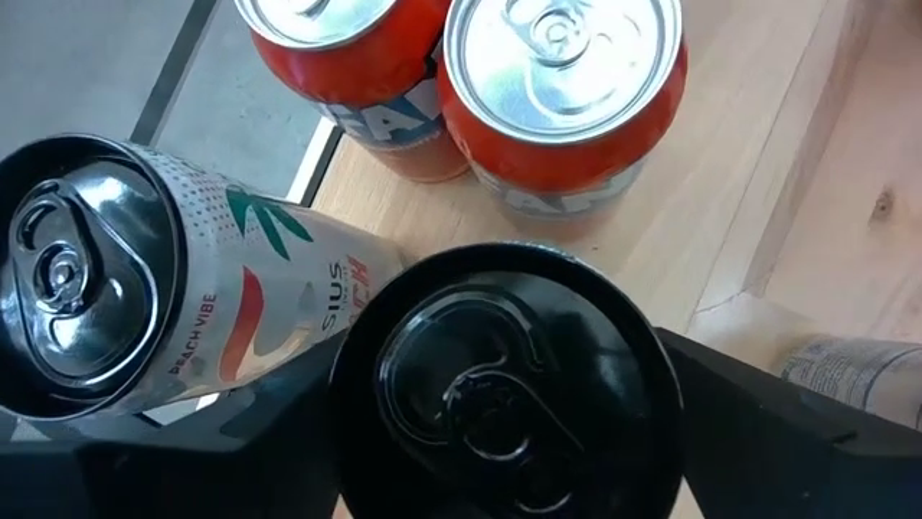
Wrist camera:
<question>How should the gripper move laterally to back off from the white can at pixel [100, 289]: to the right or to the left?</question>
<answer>right</answer>
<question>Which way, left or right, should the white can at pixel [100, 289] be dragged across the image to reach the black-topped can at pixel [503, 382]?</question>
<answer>right</answer>
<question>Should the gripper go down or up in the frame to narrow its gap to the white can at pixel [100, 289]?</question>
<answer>up</answer>
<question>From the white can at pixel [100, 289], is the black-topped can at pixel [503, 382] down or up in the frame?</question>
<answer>down</answer>
